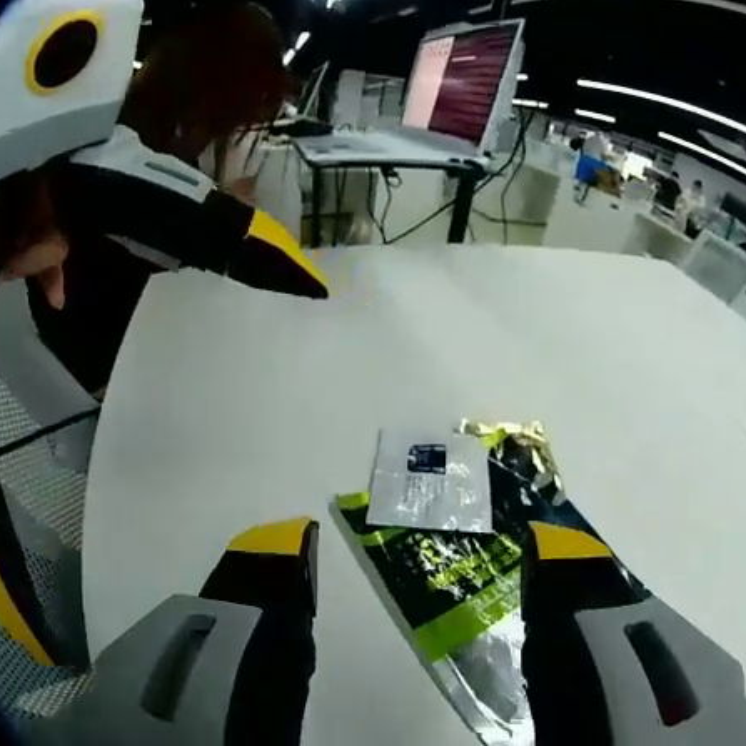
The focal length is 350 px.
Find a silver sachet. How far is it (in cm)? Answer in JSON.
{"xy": [431, 481], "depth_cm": 18.5}
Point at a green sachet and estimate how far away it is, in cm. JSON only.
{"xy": [443, 581], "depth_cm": 14.3}
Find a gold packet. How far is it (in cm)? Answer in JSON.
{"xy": [511, 436], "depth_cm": 22.2}
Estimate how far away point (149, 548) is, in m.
0.12
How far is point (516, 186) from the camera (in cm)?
309.8
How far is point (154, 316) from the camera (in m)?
0.28
